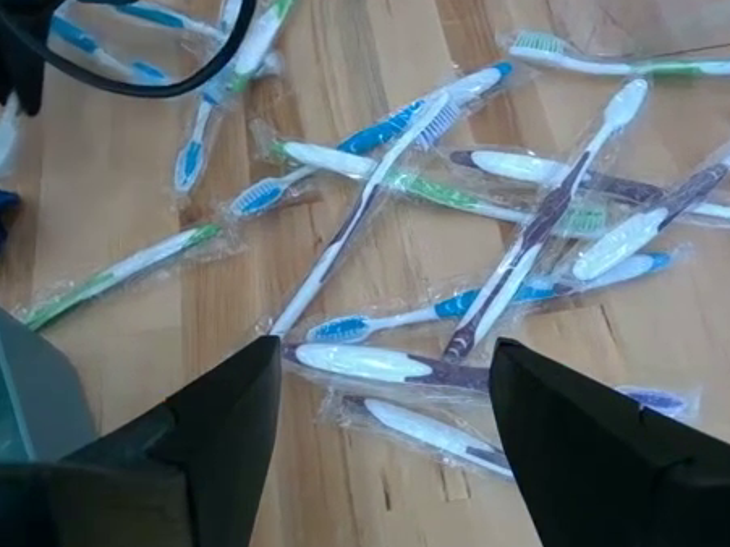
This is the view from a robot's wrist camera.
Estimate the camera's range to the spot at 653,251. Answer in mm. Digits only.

270

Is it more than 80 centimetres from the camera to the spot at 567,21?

No.

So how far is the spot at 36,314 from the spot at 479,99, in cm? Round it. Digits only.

28

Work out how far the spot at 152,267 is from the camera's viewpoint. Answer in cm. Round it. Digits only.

28

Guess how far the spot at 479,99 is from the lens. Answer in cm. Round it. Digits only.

31

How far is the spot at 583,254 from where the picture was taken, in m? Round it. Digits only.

0.25

